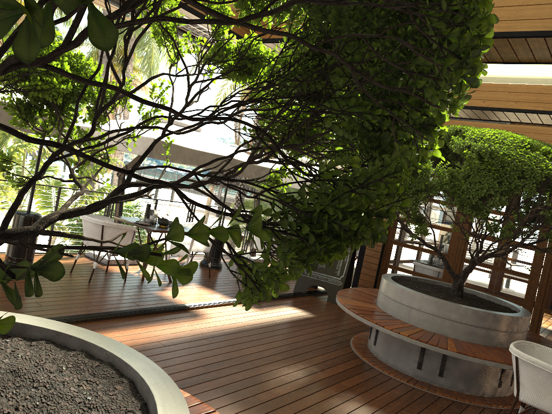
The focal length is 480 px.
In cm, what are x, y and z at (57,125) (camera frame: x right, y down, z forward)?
(-113, -38, 247)

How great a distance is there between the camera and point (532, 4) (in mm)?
3234

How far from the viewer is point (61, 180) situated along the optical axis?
2.02 m

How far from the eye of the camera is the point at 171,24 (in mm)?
2224

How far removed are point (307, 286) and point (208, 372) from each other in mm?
3884

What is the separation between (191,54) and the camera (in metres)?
2.29

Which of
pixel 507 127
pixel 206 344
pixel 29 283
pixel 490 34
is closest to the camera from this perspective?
pixel 29 283

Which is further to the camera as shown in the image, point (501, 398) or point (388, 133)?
point (501, 398)

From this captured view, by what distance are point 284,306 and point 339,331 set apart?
3.23ft

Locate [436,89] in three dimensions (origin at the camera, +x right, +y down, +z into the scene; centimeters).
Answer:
(34, -23, 102)

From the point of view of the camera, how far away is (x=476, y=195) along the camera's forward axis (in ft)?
13.4

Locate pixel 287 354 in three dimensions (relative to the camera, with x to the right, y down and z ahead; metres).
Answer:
(0.11, 1.57, 4.80)

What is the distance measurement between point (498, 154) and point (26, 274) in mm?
4396

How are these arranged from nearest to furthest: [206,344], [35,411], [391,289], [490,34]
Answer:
[490,34], [35,411], [206,344], [391,289]

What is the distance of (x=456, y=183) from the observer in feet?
13.7

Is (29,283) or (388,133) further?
(388,133)

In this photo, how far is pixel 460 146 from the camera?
4418mm

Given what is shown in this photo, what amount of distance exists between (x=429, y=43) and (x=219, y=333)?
14.7 ft

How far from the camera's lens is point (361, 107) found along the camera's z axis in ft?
3.85

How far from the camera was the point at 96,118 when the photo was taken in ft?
5.20

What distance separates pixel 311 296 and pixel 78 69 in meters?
5.94

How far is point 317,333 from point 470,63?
532cm

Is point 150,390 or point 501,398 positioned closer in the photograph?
point 150,390
